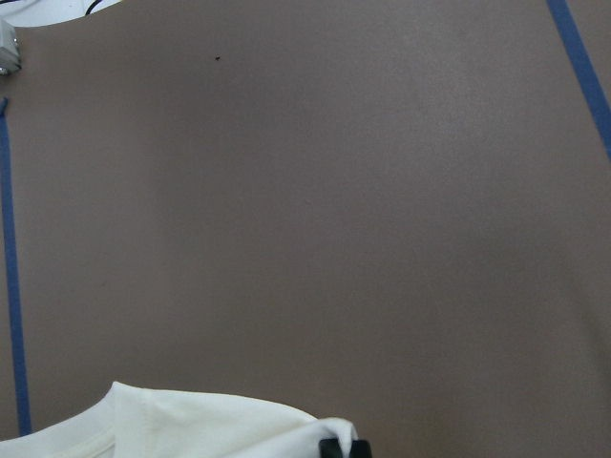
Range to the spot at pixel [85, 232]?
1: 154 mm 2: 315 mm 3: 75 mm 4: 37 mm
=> 2: 315 mm
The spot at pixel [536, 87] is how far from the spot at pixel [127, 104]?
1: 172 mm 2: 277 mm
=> 2: 277 mm
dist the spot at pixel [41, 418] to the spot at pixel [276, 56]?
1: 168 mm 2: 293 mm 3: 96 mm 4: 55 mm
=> 2: 293 mm
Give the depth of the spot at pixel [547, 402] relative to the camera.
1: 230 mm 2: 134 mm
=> 1: 230 mm
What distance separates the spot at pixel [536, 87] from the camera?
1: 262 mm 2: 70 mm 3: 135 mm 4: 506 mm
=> 1: 262 mm
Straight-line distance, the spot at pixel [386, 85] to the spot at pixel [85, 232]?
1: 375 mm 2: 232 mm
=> 2: 232 mm
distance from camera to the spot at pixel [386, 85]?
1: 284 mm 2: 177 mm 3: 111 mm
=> 1: 284 mm
